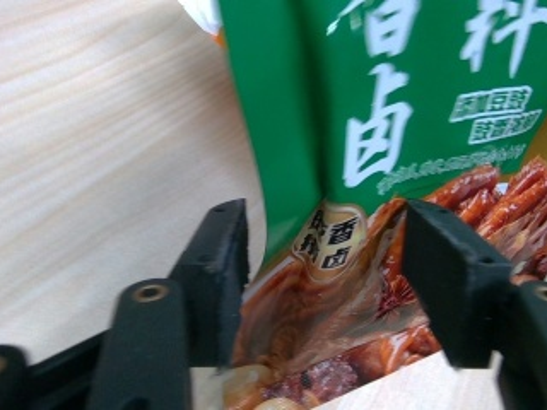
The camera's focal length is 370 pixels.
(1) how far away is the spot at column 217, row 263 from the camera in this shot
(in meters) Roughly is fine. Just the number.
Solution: 0.07
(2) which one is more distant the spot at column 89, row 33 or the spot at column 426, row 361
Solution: spot at column 89, row 33
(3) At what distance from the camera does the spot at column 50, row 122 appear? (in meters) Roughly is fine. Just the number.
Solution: 0.19
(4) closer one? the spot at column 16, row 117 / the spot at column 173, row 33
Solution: spot at column 16, row 117
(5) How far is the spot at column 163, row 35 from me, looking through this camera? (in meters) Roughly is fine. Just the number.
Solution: 0.24
